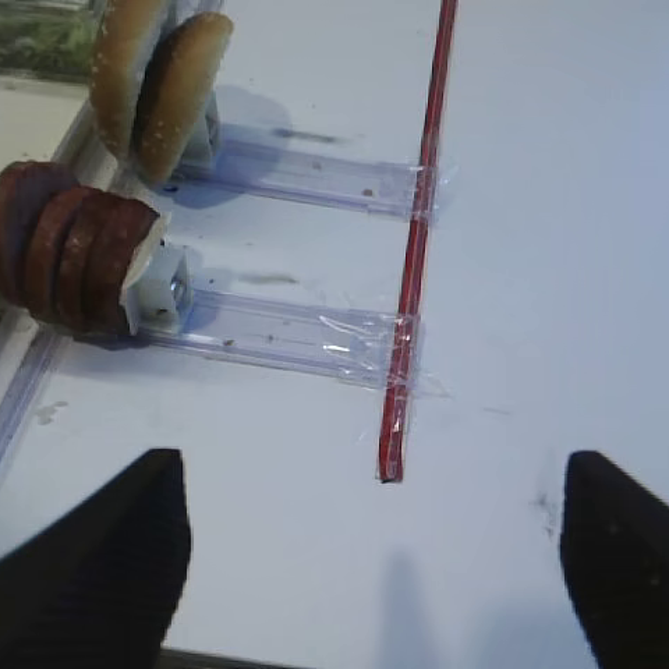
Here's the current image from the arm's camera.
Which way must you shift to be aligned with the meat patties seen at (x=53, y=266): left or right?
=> left
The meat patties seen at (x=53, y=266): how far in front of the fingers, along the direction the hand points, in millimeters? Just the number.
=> 169
